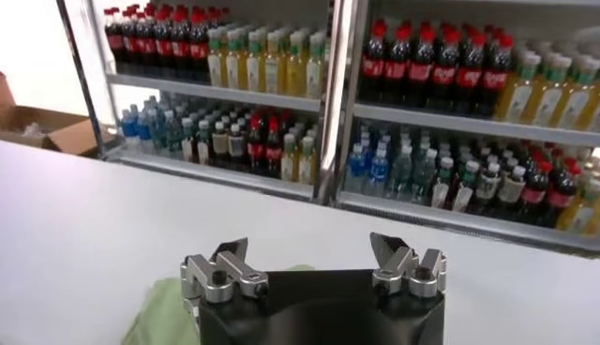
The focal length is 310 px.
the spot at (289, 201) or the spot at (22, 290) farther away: The spot at (289, 201)
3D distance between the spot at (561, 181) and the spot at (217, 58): 1183 mm
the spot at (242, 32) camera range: 1066 mm
